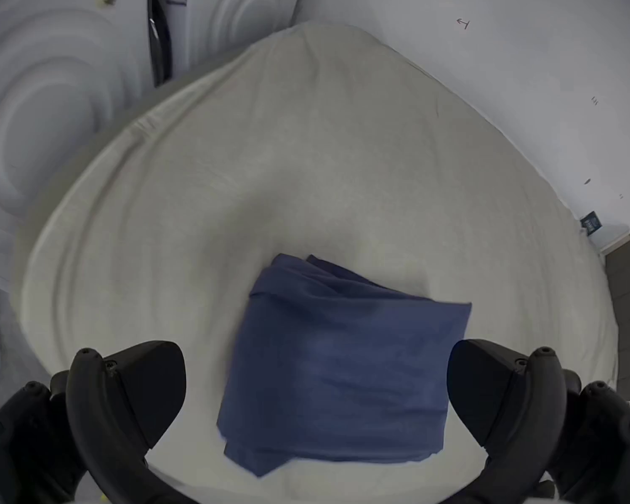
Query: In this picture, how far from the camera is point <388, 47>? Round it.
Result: Around 70 cm
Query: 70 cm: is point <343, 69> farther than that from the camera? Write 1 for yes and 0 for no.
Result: 0
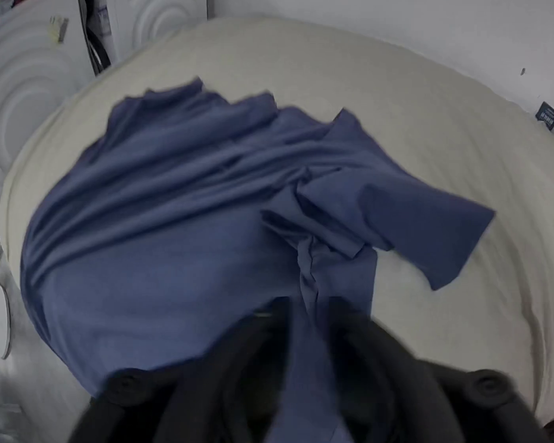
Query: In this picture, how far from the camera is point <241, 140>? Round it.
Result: Around 21 cm
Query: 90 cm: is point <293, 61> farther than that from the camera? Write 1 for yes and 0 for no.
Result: 0
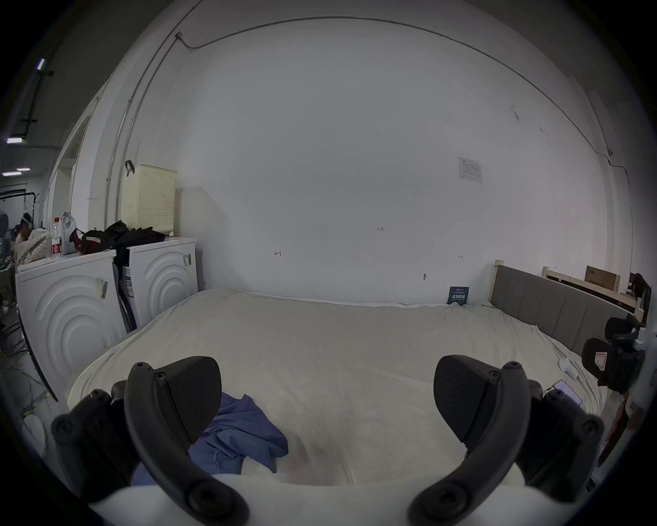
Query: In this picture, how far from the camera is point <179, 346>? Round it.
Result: Around 53 cm
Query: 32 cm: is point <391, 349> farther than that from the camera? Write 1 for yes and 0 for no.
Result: 1
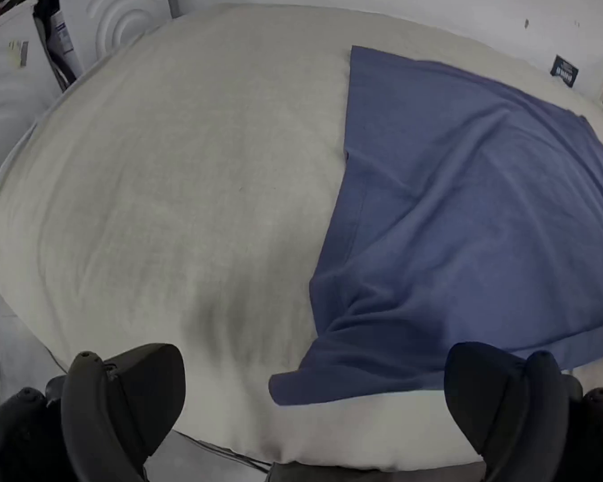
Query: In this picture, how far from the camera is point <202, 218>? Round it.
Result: Around 19 cm
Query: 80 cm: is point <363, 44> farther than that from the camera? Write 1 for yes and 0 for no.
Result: 0
